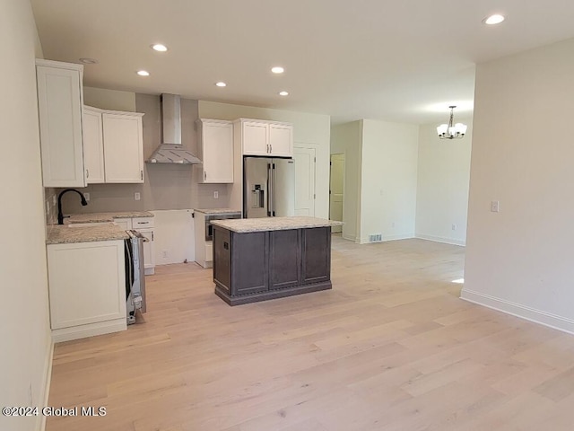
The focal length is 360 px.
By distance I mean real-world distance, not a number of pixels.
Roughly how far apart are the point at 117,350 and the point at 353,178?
629 centimetres

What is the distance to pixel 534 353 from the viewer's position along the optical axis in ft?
9.77

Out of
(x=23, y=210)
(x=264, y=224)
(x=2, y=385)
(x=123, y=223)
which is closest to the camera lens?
(x=2, y=385)

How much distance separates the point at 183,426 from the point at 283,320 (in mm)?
1703

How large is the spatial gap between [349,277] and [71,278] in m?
3.53

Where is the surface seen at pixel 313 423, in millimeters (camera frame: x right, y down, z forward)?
(154, 1210, 2102)

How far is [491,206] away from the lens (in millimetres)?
3994

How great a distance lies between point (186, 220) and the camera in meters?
6.04

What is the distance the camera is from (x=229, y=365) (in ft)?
9.03

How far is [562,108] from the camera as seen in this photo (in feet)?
11.0

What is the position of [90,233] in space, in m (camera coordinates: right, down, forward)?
(-1.81, 0.17, 3.31)

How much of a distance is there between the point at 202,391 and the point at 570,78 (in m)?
4.08

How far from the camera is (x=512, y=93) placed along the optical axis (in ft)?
12.3

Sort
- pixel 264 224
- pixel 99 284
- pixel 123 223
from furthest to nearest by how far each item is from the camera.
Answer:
pixel 123 223
pixel 264 224
pixel 99 284

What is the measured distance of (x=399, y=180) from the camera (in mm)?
8531

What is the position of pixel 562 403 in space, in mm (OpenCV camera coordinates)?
(1765, 1202, 2309)

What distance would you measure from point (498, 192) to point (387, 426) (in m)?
2.90

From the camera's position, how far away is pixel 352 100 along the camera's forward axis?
597 centimetres

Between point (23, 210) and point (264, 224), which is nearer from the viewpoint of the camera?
point (23, 210)

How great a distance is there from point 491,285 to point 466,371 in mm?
1690

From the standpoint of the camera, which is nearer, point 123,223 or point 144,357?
point 144,357

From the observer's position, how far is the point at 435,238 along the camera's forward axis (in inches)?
331

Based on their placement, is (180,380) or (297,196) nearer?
(180,380)
